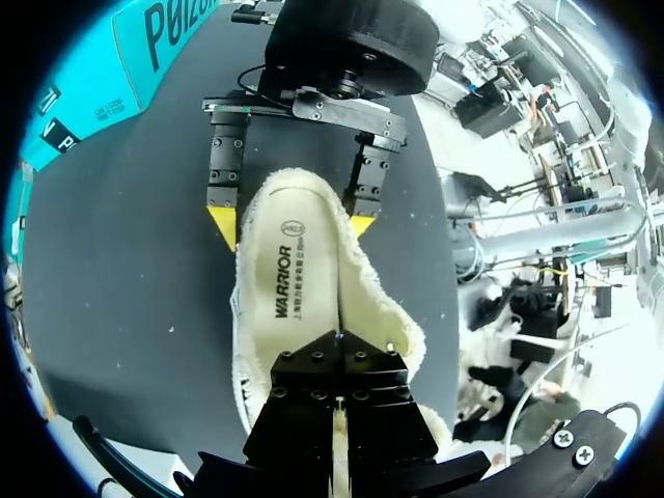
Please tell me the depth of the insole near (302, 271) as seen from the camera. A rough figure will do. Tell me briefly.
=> About 6in from the camera.
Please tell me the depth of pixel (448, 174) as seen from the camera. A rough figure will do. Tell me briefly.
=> About 35in from the camera.
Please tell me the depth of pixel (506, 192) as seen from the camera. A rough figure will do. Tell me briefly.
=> About 39in from the camera.
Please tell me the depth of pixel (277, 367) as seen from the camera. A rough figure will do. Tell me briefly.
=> About 3in from the camera.
